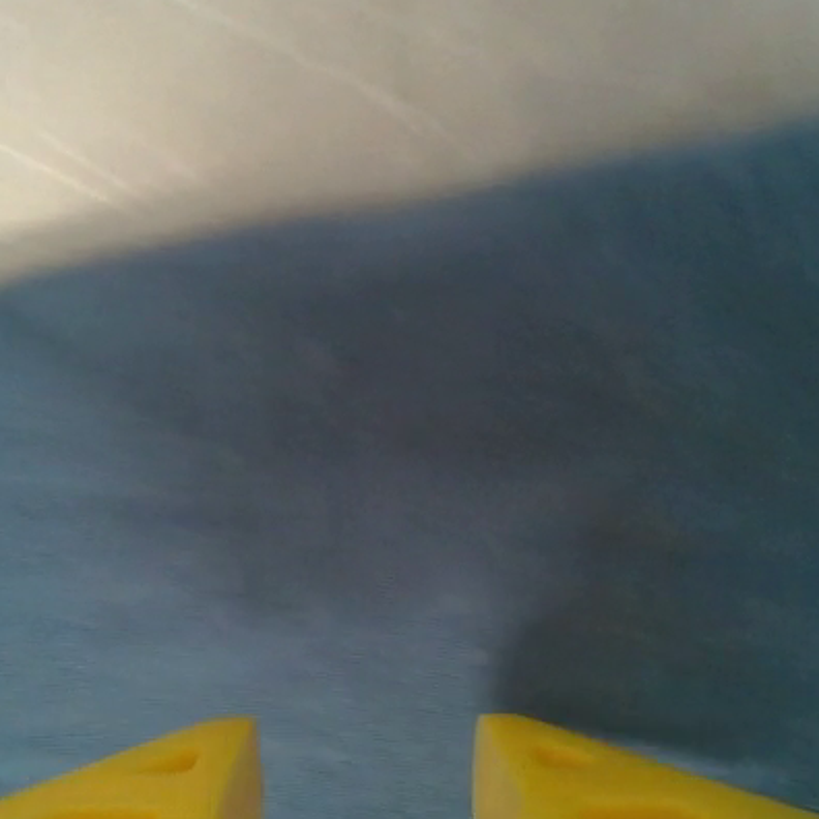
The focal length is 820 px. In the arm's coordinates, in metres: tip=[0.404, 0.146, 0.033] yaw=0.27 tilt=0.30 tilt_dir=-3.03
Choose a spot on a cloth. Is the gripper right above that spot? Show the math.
Cloth: at (321, 553)
Spot straight below the gripper: (400, 665)
Offset right in the picture ≈ -0.010 m
Offset up in the picture ≈ 0.016 m
Picture right, in the arm's axes = (cos(yaw), sin(yaw)) = (cos(0.27), sin(0.27)) = (0.964, 0.267)
Picture up, in the arm's axes = (-sin(yaw), cos(yaw)) = (-0.267, 0.964)
Move = offset right · picture right + offset up · picture up = -0.010 · (0.964, 0.267) + 0.016 · (-0.267, 0.964) = (-0.014, 0.013) m
Goal = tip + move = (0.404, 0.146) + (-0.014, 0.013) = (0.390, 0.159) m
Distance to move = √((-0.014)² + 0.013²) = 0.019 m
Lined up (within 0.02 m)? 0.019 < 0.02, so yes
